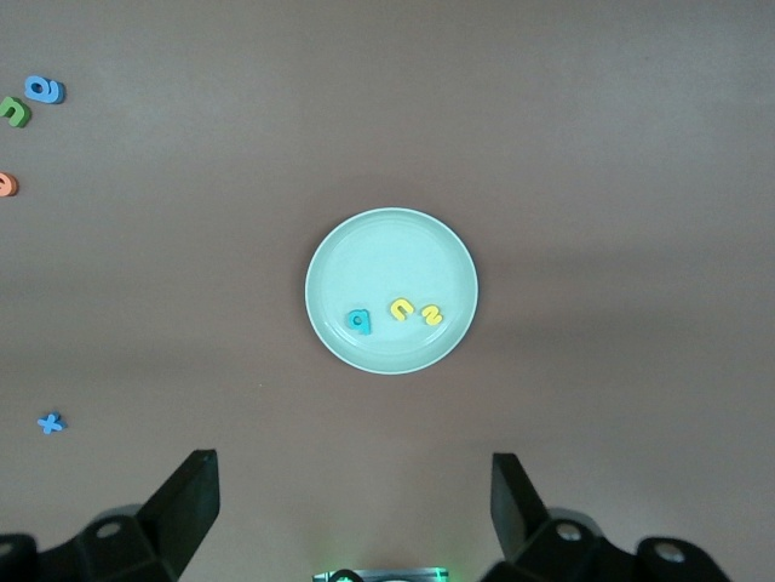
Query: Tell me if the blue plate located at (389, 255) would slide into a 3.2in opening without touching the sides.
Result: no
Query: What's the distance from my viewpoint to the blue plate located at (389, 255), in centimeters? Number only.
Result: 54.9
